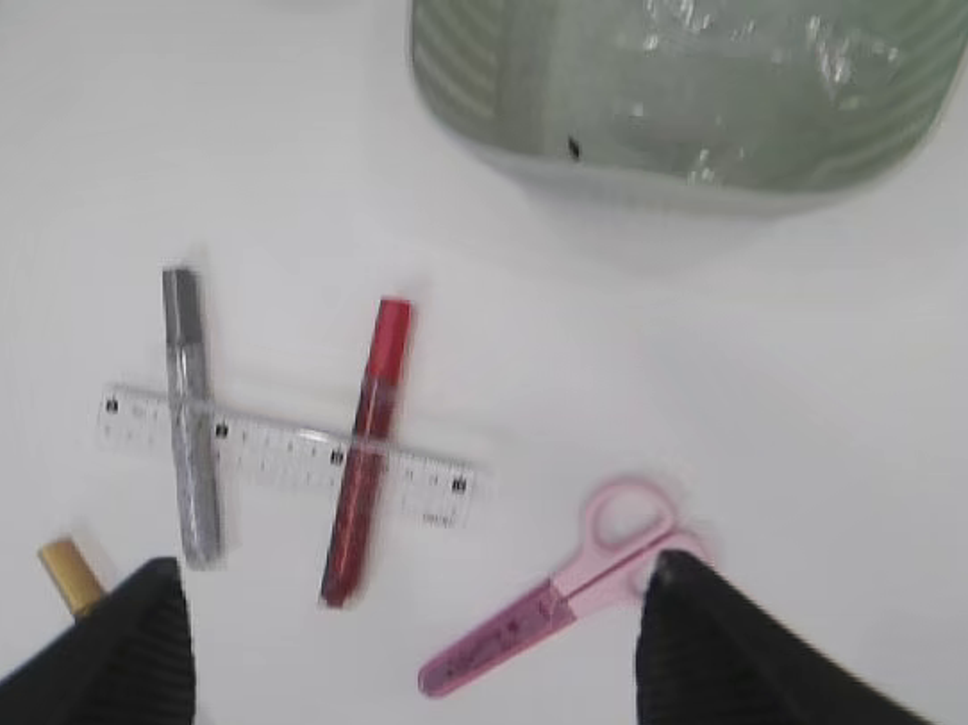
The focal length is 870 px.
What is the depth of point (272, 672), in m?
0.366
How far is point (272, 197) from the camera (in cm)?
36.8
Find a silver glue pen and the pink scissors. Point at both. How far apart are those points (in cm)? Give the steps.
Silver glue pen: pixel (197, 500), depth: about 36.0 cm
Pink scissors: pixel (611, 570), depth: about 33.2 cm
Offset in the image plane: about 16.5 cm
Depth offset = 36.0 - 33.2 = 2.8 cm
Distance = sqrt(offset in the image plane^2 + depth offset^2) = sqrt(16.5^2 + 2.8^2) = 16.7 cm
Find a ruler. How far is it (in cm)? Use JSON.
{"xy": [281, 454], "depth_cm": 35.1}
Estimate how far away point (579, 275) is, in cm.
33.8
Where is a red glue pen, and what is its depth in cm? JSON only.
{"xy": [392, 325], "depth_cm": 34.3}
